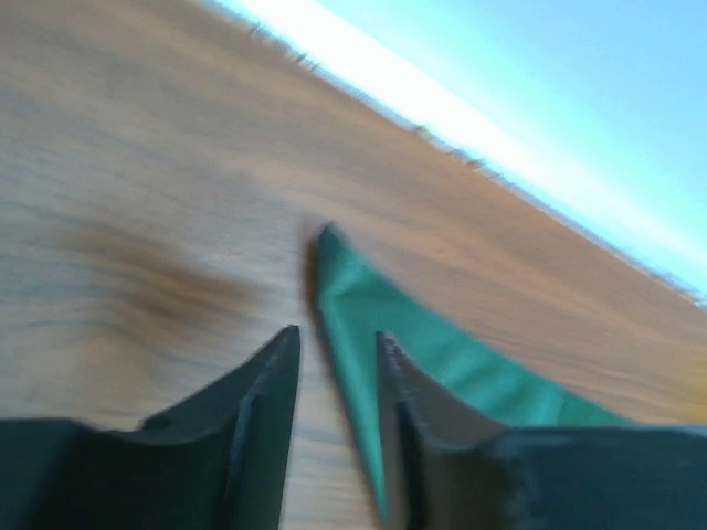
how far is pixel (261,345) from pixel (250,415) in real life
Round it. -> About 13 centimetres.
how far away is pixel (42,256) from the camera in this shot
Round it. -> About 16 centimetres.
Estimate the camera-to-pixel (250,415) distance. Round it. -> About 8 centimetres.
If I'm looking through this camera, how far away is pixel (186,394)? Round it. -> About 19 centimetres.
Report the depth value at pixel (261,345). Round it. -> About 20 centimetres.
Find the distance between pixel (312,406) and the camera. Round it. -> About 10 centimetres.
